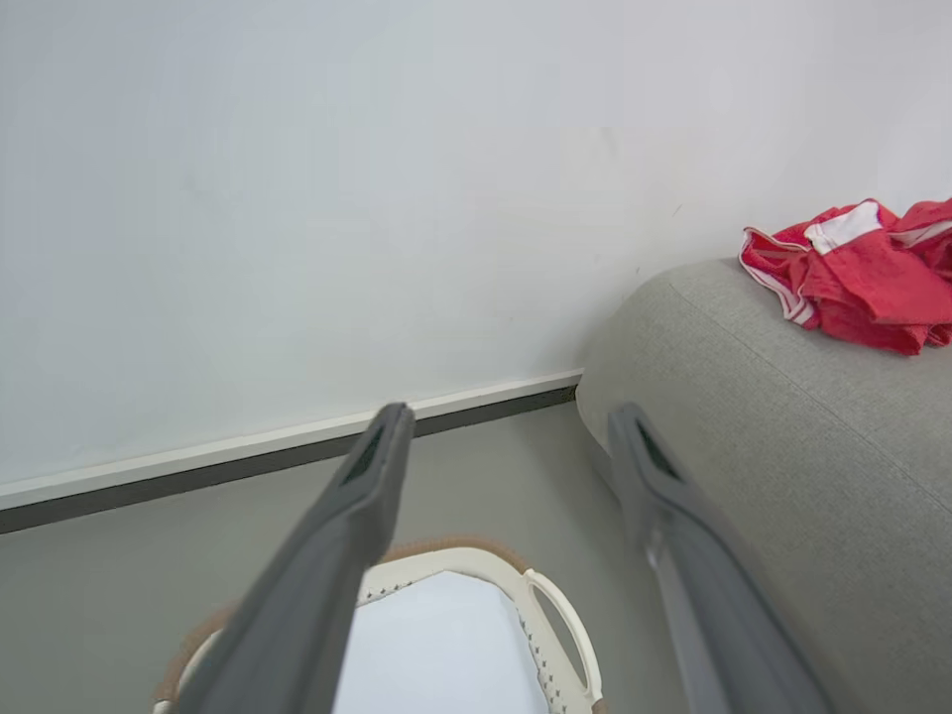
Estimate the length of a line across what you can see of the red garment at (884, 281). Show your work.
True size ≈ 15.0 cm
Endpoints: (871, 200), (897, 351)
Size in pixels = √((897 - 871)² + (351 - 200)²) = 153 px
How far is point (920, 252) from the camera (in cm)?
44.2
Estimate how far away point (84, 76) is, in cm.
32.5
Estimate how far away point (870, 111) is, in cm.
74.1
